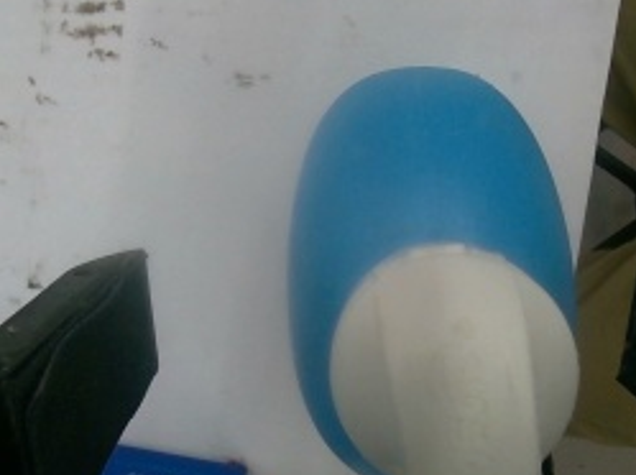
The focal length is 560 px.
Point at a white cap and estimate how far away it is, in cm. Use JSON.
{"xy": [453, 351], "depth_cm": 6.7}
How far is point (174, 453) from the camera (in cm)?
27.7
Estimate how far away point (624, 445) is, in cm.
39.6
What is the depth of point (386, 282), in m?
0.08
